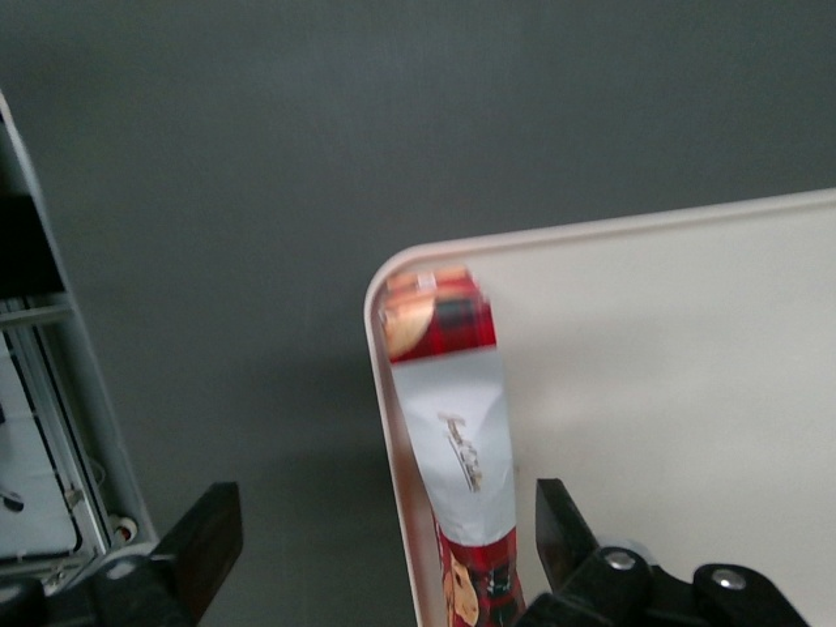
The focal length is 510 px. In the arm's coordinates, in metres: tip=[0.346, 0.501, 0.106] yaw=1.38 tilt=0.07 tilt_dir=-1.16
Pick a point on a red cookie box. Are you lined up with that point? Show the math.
Red cookie box: pixel (452, 431)
Going straight down, the gripper lands at: (409, 376)
Offset right in the picture ~ 0.022 m
Offset up in the picture ~ 0.007 m, ignoring height (the point only appears below the landing spot because of the viewpoint)
Picture right, in the arm's axes = (cos(yaw), sin(yaw)) = (cos(1.38), sin(1.38)) = (0.190, 0.982)
Picture up, in the arm's axes = (-sin(yaw), cos(yaw)) = (-0.982, 0.190)
Move = offset right * picture right + offset up * picture up = 0.022 * (0.190, 0.982) + 0.007 * (-0.982, 0.190) = (-0.003, 0.023) m
Target = tip + move = (0.346, 0.501) + (-0.003, 0.023) = (0.343, 0.524) m
Distance to move = sqrt((-0.003)**2 + 0.023**2) = 0.023 m
Lined up (within 0.02 m)? 0.023 >= 0.02, so no
